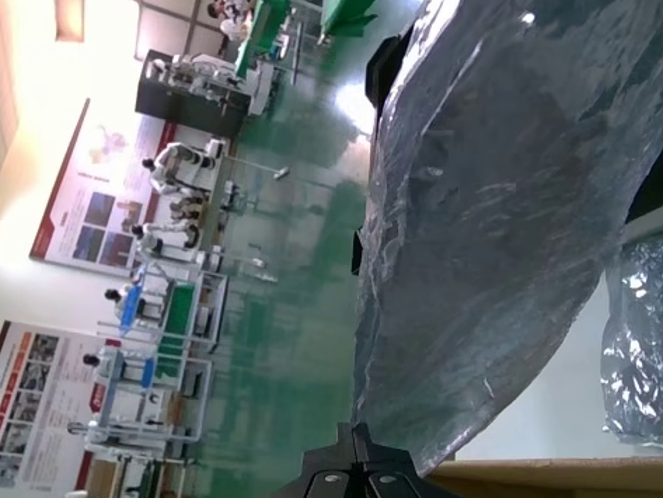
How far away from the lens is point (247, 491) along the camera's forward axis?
162.13 inches

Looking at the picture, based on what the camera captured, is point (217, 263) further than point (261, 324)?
Yes

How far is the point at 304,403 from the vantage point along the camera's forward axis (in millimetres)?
3466

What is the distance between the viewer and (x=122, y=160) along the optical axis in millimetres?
8214

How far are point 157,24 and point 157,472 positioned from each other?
20.925ft

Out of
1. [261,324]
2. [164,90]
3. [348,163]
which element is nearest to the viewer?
[348,163]

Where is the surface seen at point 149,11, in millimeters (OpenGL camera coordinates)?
(-2747, 3572, -8191)

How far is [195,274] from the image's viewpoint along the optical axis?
709.0 centimetres

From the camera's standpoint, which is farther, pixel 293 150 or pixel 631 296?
pixel 293 150

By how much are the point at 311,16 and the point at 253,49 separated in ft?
2.945

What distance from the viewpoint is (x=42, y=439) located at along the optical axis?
6.816 metres

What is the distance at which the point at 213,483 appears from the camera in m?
5.191

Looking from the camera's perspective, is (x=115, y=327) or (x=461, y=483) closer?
(x=461, y=483)

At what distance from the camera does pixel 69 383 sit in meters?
7.094

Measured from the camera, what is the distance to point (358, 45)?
165.22 inches

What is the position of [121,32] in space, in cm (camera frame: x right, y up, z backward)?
(-325.7, 334.4, -842.1)

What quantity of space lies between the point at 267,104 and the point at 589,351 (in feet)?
23.330

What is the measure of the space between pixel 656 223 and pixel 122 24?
923.9 centimetres

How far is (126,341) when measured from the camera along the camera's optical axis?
726.1cm

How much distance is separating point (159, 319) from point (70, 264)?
190.3 cm

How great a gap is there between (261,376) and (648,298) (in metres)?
4.284

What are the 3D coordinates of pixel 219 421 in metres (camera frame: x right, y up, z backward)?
(-1.132, -1.739, -5.574)

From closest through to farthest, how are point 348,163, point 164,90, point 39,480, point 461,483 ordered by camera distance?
point 461,483
point 348,163
point 39,480
point 164,90
